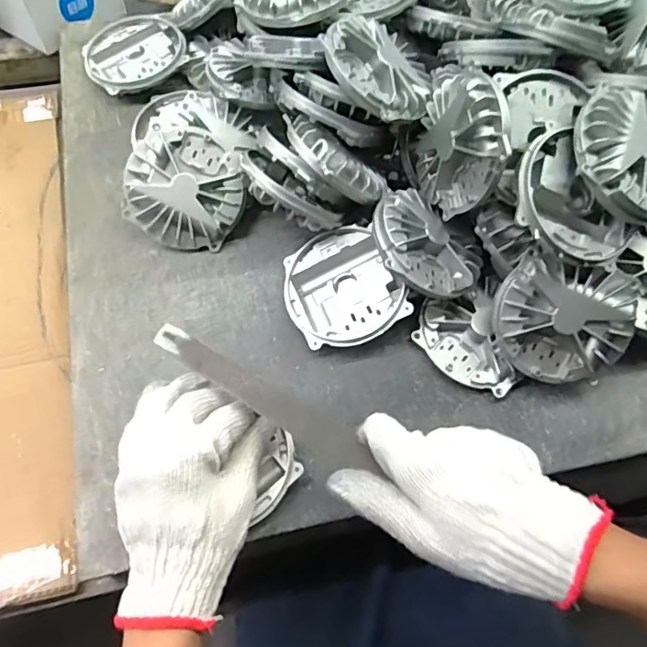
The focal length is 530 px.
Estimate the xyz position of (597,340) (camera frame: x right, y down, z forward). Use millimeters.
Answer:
(222, 14, 430)

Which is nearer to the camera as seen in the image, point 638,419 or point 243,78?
point 638,419

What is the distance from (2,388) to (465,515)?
1.479 ft

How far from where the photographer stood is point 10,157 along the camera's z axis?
2.043 feet

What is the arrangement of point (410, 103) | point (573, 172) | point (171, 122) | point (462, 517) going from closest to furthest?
point (462, 517) → point (573, 172) → point (410, 103) → point (171, 122)

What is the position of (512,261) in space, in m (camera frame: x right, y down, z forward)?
(0.159, -0.053, 0.444)

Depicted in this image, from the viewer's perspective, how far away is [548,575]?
0.296 metres

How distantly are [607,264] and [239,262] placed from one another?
0.318 metres

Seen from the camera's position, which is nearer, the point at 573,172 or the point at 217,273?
the point at 573,172

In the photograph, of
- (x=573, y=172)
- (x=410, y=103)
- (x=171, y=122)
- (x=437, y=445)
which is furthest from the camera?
(x=171, y=122)

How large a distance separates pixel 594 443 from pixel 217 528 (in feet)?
1.065

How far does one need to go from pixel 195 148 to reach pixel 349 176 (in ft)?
0.492

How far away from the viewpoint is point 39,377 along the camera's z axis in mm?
521

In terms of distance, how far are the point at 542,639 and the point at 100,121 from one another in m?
0.689

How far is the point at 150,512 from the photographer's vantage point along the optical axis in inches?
13.33

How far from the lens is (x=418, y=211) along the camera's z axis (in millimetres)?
466

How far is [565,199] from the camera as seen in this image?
1.348 ft

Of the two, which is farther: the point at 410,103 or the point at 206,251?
the point at 206,251

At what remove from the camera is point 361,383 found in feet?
1.523

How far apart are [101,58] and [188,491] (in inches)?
19.85

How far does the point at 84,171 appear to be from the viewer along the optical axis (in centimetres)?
54.3

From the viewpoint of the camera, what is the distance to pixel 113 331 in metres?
0.470

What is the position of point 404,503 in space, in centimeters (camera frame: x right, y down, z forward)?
(5.1, 11.3, 33.5)
